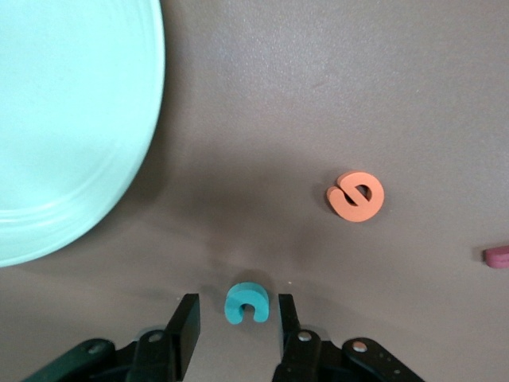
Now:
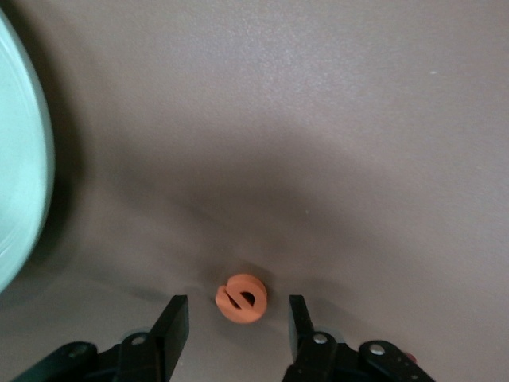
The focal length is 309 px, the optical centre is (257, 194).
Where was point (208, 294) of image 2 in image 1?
[317, 198]
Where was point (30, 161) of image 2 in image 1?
[129, 64]
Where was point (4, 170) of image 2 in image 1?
[102, 80]
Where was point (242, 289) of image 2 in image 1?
[357, 183]
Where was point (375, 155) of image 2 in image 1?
[490, 15]
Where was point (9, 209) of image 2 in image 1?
[109, 123]
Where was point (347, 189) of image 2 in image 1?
[460, 59]
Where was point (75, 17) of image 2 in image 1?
out of view
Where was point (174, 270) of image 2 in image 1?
[280, 174]
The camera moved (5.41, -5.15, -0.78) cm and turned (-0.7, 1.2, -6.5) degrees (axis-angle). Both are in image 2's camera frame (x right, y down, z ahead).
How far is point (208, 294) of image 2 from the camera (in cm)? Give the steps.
Match in image 1: (317, 198)
Lens distortion: small
With the camera's turn undone = (317, 198) rotated by (0.7, -1.2, 6.5) degrees = (310, 201)
Parallax in x = 310 - 208 = 102 px
Pixels from centre = 310 - 257 = 53 px
Depth = (focal length * move right - pixels from centre * move ahead) / parallax = (309 * 5.41 - 53 * (-0.78)) / 102 = (1671.69 - (-41.34)) / 102 = 1713.03 / 102 = 16.8 cm
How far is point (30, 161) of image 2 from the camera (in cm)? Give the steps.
Match in image 1: (129, 64)
Lens distortion: small
With the camera's turn undone = (129, 64) rotated by (0.7, -1.2, 6.5) degrees = (137, 44)
Parallax in y = 44 - 161 = -117 px
Pixels from centre = 44 - 194 = -150 px
Depth = (focal length * move down - pixels from centre * move ahead) / parallax = (309 * (-5.15) - (-150) * (-0.78)) / (-117) = (-1591.35 - 117) / (-117) = -1708.35 / (-117) = 14.6 cm
